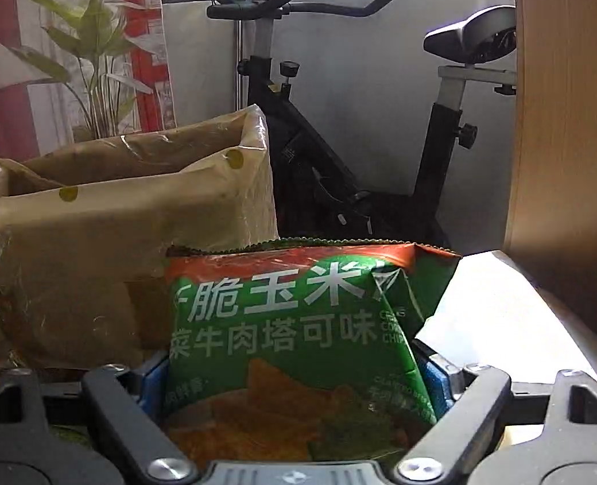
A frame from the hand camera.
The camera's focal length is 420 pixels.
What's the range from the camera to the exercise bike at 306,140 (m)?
1.145 m from the camera.
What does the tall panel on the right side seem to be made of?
Wood or wood-look board
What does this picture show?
It shows a gripper at a green snack bag with Chinese writing, with a box, a plant and an exercise bike in the background.
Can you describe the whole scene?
A gripper is at the bottom of the view, with a green and red snack bag between its jaws. Behind it are a brown box on the left, a leafy plant, and a black exercise bike against a pale wall. A light wooden panel stands along the right side.
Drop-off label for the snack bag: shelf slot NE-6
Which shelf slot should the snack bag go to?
The snack bag should go to shelf slot NE-6.
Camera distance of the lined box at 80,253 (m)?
That's 0.210 m.
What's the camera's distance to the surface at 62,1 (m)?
0.743 m, roughly.
